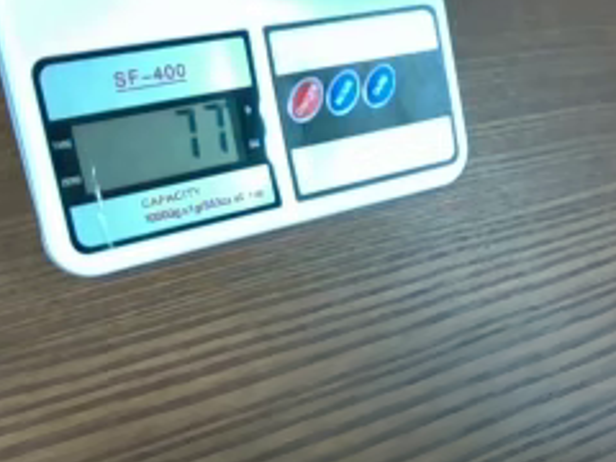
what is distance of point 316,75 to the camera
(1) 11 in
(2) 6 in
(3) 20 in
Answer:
1
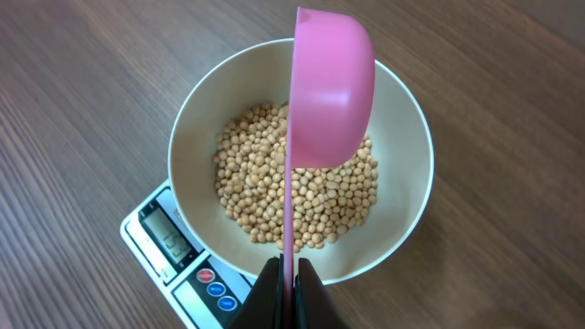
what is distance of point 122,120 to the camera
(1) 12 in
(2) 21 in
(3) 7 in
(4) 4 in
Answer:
1
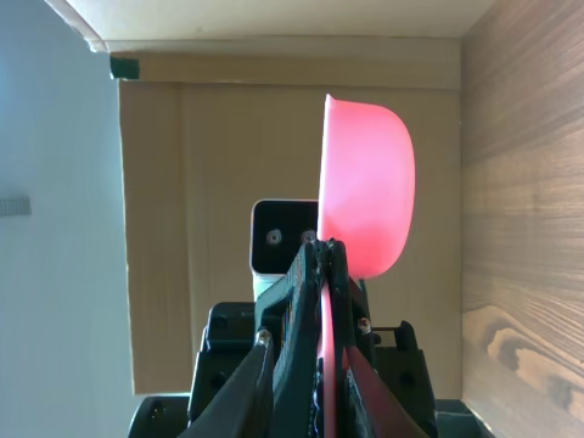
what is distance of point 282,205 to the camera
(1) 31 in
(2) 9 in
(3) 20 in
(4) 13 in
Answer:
2
